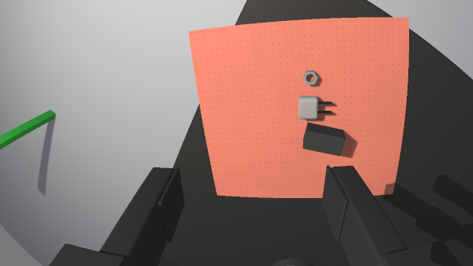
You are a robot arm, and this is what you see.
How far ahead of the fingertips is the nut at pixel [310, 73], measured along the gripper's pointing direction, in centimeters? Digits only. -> 20.6
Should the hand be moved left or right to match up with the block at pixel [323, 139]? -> right
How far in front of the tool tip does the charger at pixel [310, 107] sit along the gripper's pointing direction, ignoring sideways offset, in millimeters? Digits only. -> 202
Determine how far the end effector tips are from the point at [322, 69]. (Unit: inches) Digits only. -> 9.1
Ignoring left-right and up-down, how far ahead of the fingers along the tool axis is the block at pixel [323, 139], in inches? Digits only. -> 7.4
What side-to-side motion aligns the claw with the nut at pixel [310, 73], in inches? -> 2.8 to the right
